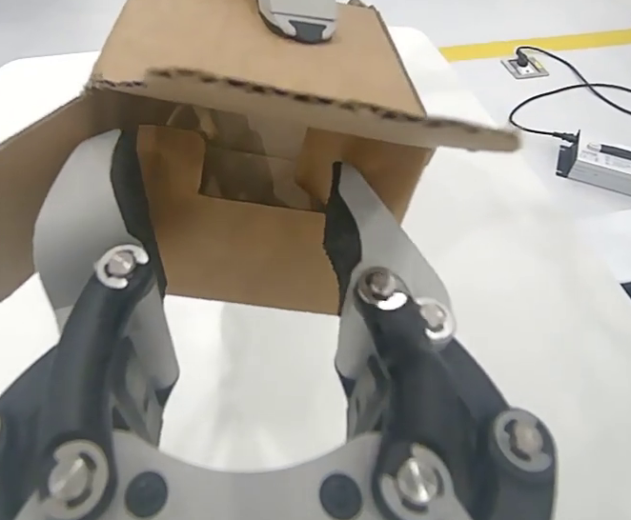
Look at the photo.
A string stretched from the spot at <445, 191> to the spot at <123, 225> would measure 39.1 centimetres.
A string stretched from the spot at <21, 392> to the spot at <20, 77> would measure 61.4 centimetres.
A string stretched from the spot at <315, 433> to the spot at <498, 227> would measure 23.6 centimetres.
The range offset of the spot at <498, 227> beyond the spot at <123, 225> is 33.0 centimetres.
From the viewpoint of this photo, the spot at <315, 433> is 30.9 centimetres away.
